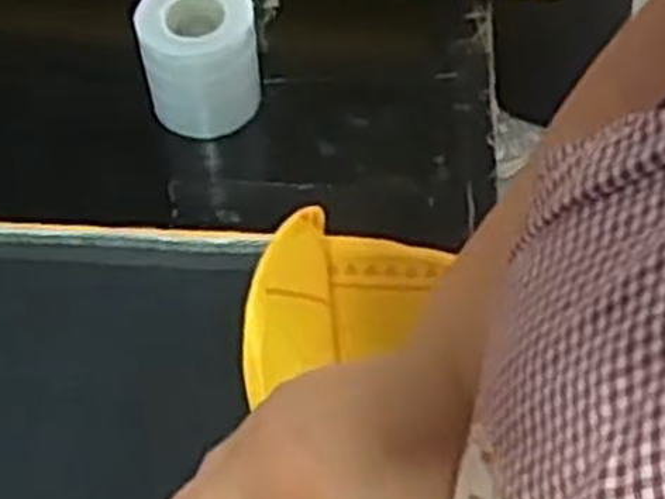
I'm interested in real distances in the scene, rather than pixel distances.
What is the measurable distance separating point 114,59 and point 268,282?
342 millimetres

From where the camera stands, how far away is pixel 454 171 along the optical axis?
0.595 meters

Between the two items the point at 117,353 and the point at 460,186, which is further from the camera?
the point at 460,186

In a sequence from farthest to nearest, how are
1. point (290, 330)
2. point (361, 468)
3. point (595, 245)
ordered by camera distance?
1. point (290, 330)
2. point (361, 468)
3. point (595, 245)

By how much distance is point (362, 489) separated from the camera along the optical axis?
0.386 m

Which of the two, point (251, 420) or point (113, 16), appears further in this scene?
point (113, 16)

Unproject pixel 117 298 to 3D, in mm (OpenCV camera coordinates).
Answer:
(-106, 24, 538)

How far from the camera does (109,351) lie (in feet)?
1.747

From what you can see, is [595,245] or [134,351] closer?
[595,245]

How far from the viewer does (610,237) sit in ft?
0.826

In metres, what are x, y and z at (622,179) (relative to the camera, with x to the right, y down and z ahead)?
(0.067, -0.016, 0.257)

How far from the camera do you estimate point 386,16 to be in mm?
670

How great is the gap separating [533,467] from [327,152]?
1.245 ft

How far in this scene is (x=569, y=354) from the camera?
9.59 inches

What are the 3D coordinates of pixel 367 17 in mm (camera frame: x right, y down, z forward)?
(21, -141, 670)

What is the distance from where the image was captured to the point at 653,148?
9.85 inches

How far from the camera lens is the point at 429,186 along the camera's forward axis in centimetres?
59.0

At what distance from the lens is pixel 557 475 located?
23.4 cm

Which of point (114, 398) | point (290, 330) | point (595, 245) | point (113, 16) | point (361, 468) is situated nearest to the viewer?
point (595, 245)

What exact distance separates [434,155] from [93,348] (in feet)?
0.693

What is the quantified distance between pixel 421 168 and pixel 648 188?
1.157 feet

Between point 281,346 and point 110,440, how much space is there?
0.108m

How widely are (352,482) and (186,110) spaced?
283 mm
